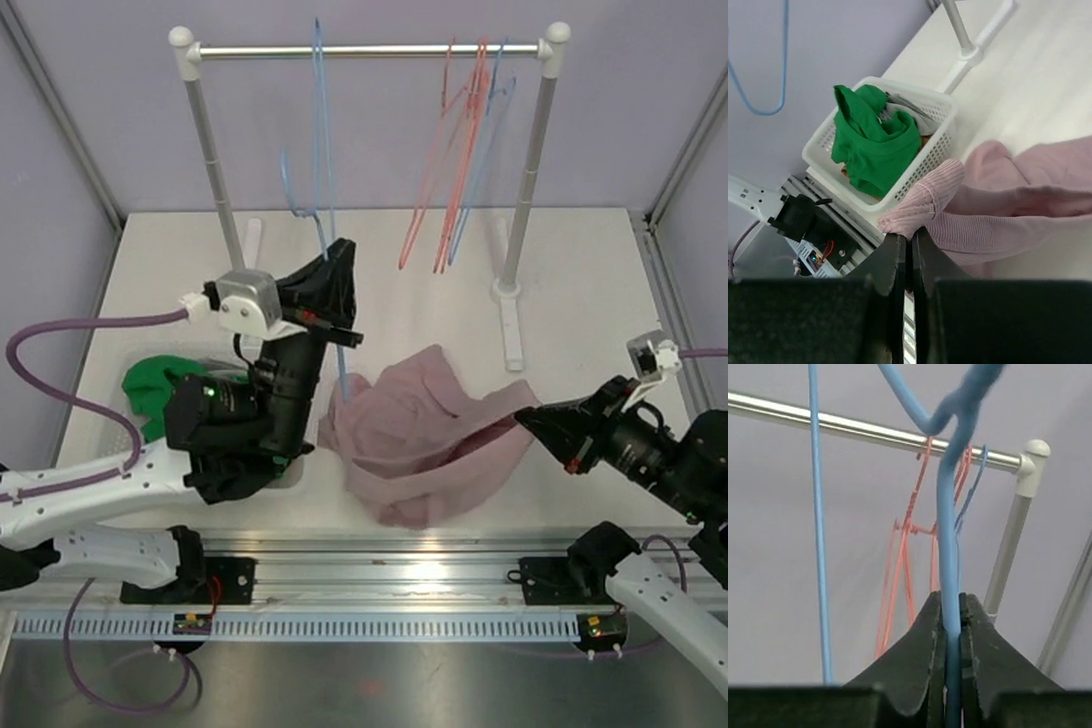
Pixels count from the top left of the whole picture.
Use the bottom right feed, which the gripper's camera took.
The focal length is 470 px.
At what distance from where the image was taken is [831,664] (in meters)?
0.83

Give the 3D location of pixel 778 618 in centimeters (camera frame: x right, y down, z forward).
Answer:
(-20.4, 11.4, 77.1)

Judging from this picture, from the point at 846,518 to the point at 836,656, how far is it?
0.26 meters

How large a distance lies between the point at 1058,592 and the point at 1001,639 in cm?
91.6

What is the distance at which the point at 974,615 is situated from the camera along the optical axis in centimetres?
12.0

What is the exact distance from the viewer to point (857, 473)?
698mm

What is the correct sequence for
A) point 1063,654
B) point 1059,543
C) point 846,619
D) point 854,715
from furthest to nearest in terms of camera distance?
point 1063,654, point 1059,543, point 846,619, point 854,715

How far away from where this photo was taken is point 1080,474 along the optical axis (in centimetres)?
85.2

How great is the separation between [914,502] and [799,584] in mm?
219

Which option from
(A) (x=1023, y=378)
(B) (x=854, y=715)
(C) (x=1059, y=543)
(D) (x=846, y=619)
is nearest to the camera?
(B) (x=854, y=715)

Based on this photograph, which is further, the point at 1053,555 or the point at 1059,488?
the point at 1053,555

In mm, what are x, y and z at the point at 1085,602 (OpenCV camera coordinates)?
(366, 118, 951)

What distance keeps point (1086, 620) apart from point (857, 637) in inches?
18.38

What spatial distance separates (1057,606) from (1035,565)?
0.441 feet

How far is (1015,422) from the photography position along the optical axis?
2.499 ft

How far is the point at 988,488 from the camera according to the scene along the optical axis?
795 millimetres

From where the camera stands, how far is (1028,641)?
99.9 cm

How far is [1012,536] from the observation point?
55.0 centimetres

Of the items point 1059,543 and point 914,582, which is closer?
point 914,582

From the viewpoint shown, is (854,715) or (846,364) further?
(846,364)

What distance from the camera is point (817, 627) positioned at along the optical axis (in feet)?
2.63

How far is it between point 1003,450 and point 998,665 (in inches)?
28.56

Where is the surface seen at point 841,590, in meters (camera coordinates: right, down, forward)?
(-0.109, 0.072, 0.785)
